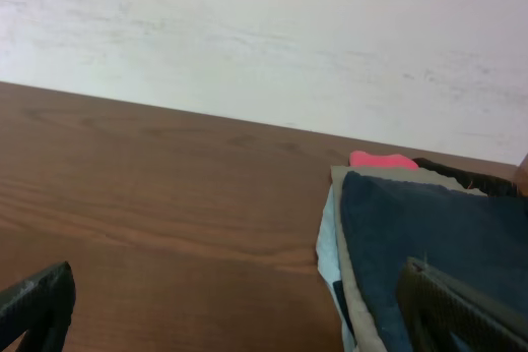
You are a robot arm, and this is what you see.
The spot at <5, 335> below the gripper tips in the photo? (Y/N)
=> Y
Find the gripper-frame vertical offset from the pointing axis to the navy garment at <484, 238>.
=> 147 millimeters down
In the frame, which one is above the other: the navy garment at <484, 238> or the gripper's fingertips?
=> the navy garment at <484, 238>
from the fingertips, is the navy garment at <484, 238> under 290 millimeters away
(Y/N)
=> N
